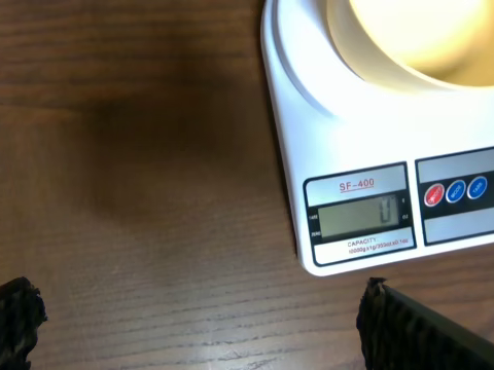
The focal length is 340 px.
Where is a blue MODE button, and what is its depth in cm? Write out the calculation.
Pixel: (475, 190)
Edges: (468, 196), (485, 179)
Size in the image = sqrt((485 - 468)**2 + (196 - 179)**2) = 24 px
Real size ~ 1.6 cm
Distance from the camera = focal length * real size / size in the image = 340 * 1.6 / 24 = 22.7 cm
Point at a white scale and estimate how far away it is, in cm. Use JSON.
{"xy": [402, 160], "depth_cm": 20.6}
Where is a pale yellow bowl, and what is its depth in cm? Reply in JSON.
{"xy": [417, 45], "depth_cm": 19.3}
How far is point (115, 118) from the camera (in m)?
0.221
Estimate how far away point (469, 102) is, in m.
0.209
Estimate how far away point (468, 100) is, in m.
0.209
